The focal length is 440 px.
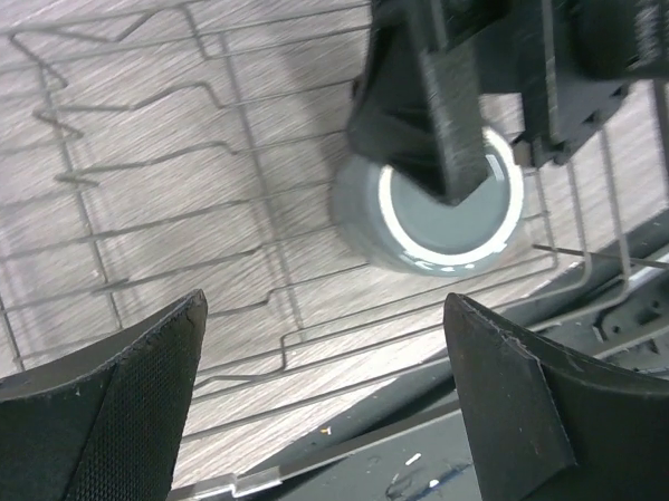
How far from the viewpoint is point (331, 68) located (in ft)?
0.988

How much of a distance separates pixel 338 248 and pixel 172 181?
12.1 centimetres

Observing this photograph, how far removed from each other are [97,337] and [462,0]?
28.9cm

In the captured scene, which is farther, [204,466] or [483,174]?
[204,466]

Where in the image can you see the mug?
(439, 209)

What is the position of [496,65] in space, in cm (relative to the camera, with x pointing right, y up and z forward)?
(7.3, 8.3, 19.4)

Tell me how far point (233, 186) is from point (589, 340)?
30.2cm

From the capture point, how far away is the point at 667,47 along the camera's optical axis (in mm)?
102

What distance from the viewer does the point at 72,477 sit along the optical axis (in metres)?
0.072

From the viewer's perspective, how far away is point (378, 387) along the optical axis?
0.326 m

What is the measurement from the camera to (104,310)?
0.290 m

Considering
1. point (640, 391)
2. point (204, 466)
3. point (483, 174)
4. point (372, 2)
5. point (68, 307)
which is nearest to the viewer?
point (640, 391)

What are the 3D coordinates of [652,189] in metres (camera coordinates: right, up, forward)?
(0.257, 0.050, 0.348)

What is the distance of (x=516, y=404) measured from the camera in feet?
0.311

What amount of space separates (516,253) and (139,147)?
0.280 m

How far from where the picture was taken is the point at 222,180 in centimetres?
29.6

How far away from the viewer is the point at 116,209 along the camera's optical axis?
287 millimetres

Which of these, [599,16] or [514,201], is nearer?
[599,16]
